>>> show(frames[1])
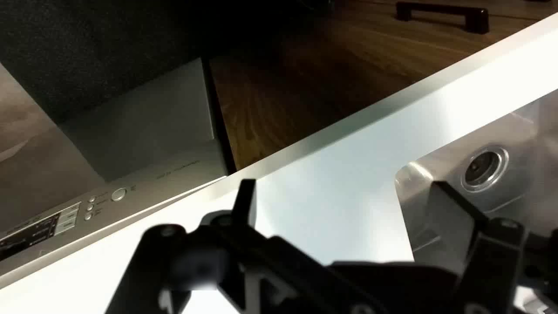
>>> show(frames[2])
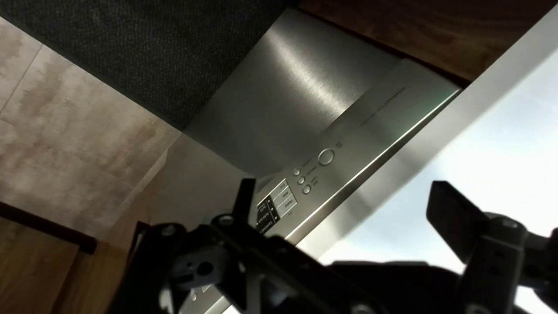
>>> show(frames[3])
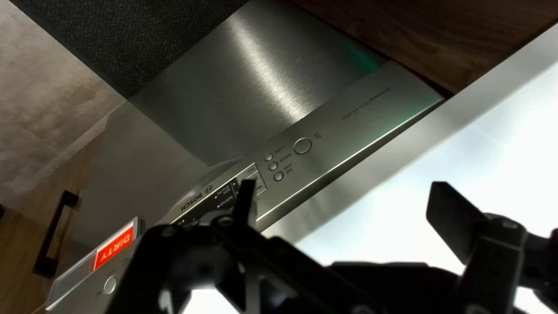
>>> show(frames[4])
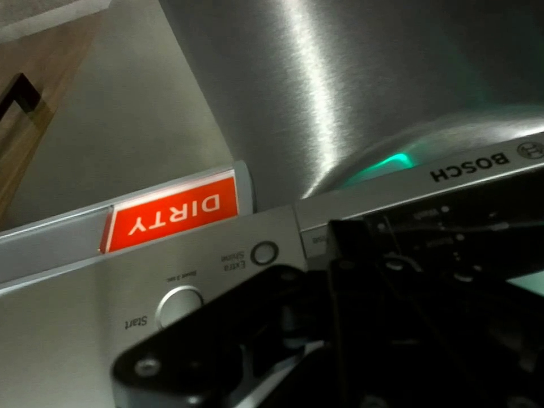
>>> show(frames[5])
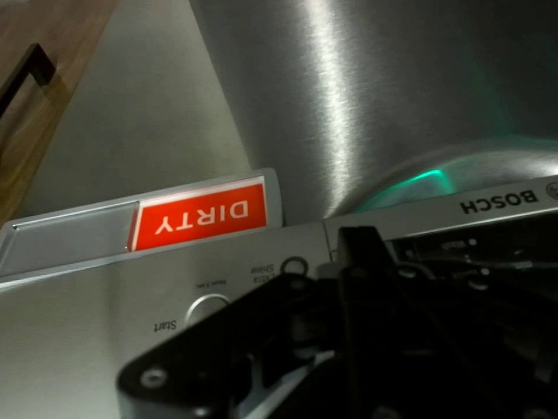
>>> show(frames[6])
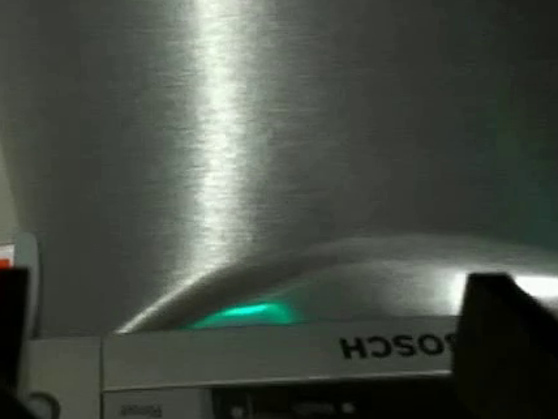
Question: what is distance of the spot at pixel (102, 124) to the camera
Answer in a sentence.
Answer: The spot at pixel (102, 124) has a depth from the camera of 14.9 inches.

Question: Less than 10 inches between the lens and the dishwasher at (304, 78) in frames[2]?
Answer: no

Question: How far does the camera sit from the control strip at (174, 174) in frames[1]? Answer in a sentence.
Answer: In camera coordinates, the control strip at (174, 174) in frames[1] has a depth of 17.0 inches.

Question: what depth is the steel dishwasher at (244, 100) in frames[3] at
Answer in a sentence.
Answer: The z-distance from the camera to the steel dishwasher at (244, 100) in frames[3] is 21.2 inches.

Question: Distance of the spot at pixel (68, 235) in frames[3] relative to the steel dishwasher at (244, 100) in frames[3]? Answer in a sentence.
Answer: The segment joining the steel dishwasher at (244, 100) in frames[3] and the spot at pixel (68, 235) in frames[3] has a length of 17.8 inches.

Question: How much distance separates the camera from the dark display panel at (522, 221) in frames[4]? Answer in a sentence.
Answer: Measured from the camera, the dark display panel at (522, 221) in frames[4] is 6.7 inches away.

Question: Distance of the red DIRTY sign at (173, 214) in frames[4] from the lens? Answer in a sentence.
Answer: From where the picture was taken, the red DIRTY sign at (173, 214) in frames[4] is about 9.3 inches away.

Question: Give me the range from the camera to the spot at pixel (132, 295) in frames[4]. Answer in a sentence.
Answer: Relative to the camera, the spot at pixel (132, 295) in frames[4] sits at a depth of 7.7 inches.

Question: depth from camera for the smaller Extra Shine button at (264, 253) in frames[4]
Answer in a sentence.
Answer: The smaller Extra Shine button at (264, 253) in frames[4] sits 7.5 inches from the camera.

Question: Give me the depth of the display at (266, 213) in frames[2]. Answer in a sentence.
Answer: Along the camera's viewing axis, the display at (266, 213) in frames[2] is 15.8 inches out.

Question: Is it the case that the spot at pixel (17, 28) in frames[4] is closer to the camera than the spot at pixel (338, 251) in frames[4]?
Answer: no

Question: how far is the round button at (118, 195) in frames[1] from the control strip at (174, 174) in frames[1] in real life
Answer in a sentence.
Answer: A straight line from the control strip at (174, 174) in frames[1] to the round button at (118, 195) in frames[1] would be 3.1 inches long.

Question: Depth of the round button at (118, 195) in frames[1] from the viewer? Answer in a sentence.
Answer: The range from the camera to the round button at (118, 195) in frames[1] is 17.0 inches.

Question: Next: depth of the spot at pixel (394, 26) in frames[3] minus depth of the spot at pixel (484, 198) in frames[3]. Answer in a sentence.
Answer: The depth gap between the spot at pixel (484, 198) in frames[3] and the farther spot at pixel (394, 26) in frames[3] is 7.5 inches.

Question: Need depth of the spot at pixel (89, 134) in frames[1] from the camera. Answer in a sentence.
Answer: The spot at pixel (89, 134) in frames[1] has a depth from the camera of 30.7 inches.

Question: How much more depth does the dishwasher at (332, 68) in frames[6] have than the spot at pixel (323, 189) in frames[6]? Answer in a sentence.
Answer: Subtracting the depth of the spot at pixel (323, 189) in frames[6] from that of the dishwasher at (332, 68) in frames[6] gives 2.5 inches.

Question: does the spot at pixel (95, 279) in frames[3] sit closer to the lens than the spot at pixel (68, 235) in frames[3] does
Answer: yes

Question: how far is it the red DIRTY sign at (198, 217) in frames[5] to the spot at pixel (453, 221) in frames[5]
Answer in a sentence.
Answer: The spot at pixel (453, 221) in frames[5] lies at a distance from the red DIRTY sign at (198, 217) in frames[5] of about 5.4 inches.

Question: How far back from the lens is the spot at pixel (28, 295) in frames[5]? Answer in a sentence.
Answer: The scene depth at the spot at pixel (28, 295) in frames[5] is 9.0 inches.

